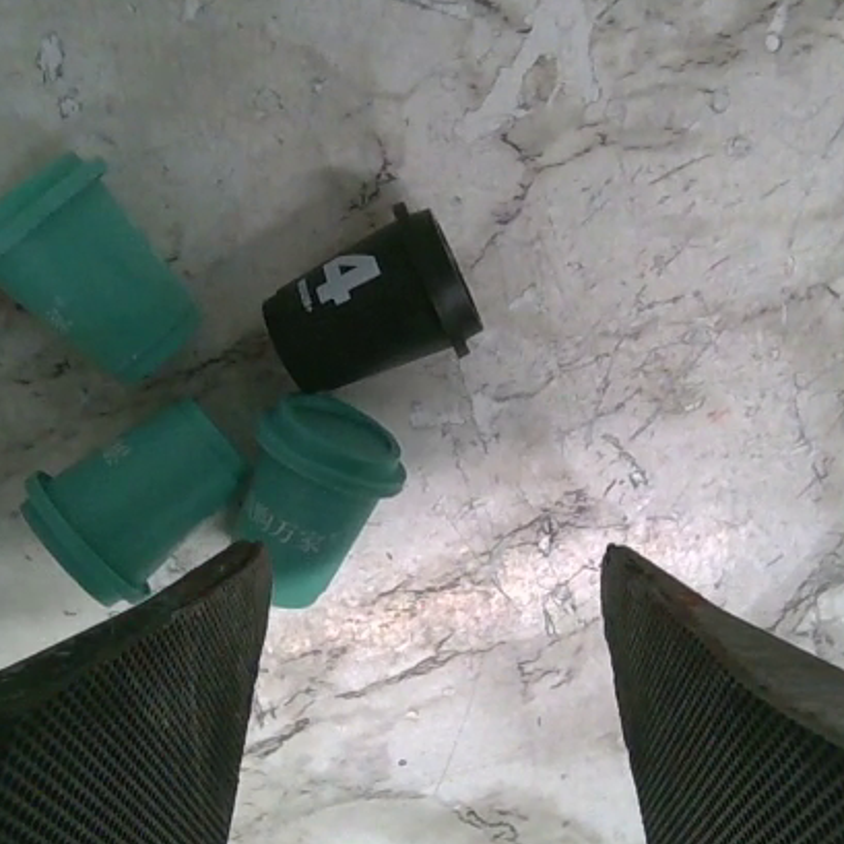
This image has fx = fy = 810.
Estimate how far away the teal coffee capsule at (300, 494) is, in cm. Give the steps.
Real size ≈ 2.7 cm
Opposite edges: (257, 462), (356, 536)
Size in the image = sqrt((356 - 257)^2 + (536 - 462)^2) = 124 px
Distance = focal length * real size / size in the image = 810 * 2.7 / 124 = 17.6 cm
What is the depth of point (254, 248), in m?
0.191
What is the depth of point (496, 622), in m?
0.223
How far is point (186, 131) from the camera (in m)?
0.183
